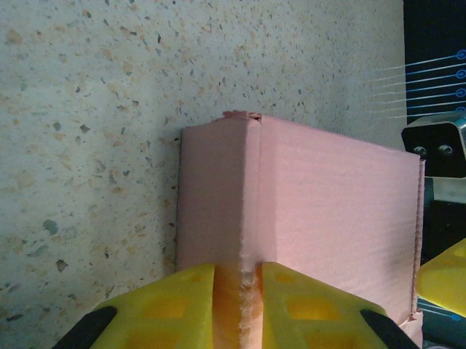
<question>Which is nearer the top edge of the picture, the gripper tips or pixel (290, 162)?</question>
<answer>Pixel (290, 162)</answer>
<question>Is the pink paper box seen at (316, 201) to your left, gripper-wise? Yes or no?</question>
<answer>No</answer>
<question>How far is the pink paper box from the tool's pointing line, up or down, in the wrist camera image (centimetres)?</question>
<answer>up by 1.4</answer>
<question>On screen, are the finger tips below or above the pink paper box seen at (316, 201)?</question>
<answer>Below</answer>
